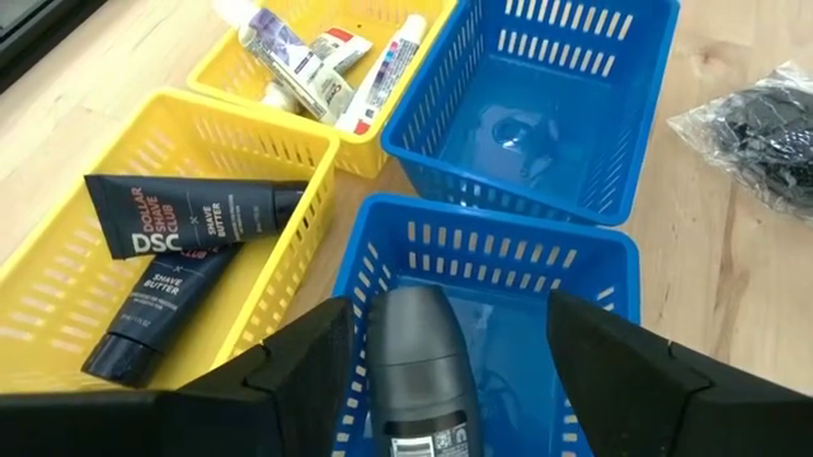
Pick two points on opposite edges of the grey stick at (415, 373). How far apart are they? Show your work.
Real span ≈ 4.1 cm
Edges: (366, 379), (471, 368)
Apparent span = sqrt((471 - 366)^2 + (379 - 368)^2) = 106 px
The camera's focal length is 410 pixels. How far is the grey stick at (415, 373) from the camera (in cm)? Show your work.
Depth = focal length * real span / apparent span = 410 * 4.1 / 106 = 15.9 cm
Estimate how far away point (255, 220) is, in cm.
20.2
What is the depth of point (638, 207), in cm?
22.8
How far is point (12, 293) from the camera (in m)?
0.172
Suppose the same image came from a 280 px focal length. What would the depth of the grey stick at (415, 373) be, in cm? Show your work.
Depth = focal length * real span / apparent span = 280 * 4.1 / 106 = 10.8 cm
